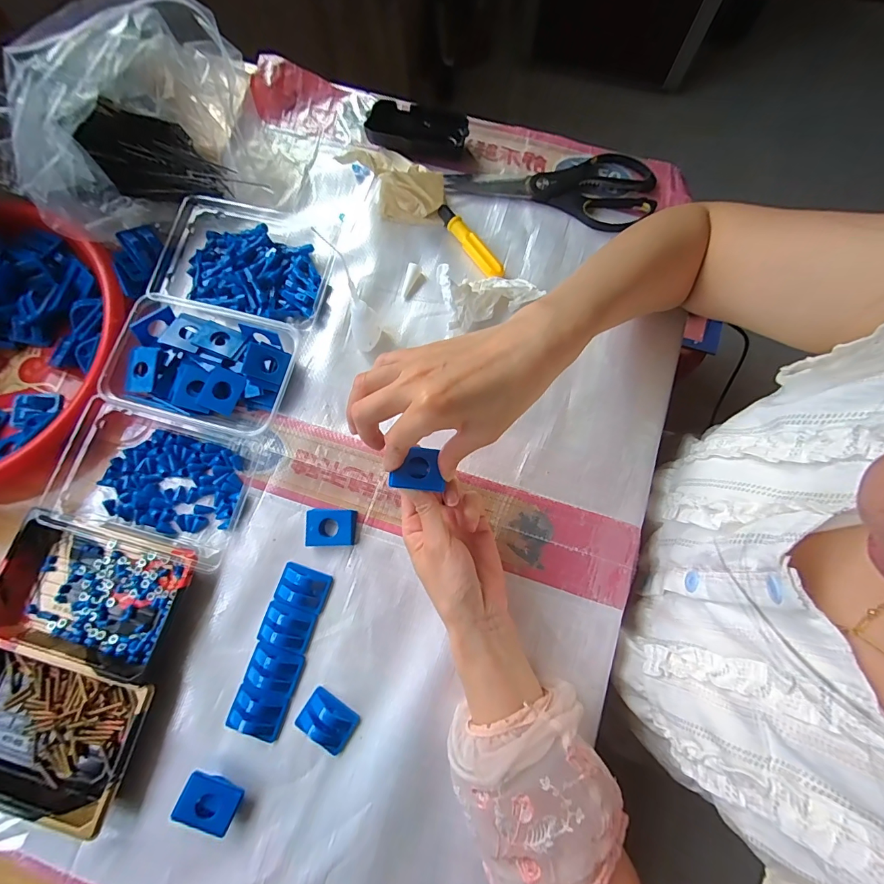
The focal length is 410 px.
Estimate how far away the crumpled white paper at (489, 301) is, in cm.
40.0
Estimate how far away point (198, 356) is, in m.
0.37
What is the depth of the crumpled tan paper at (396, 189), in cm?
42.6
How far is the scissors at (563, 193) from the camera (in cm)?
44.3
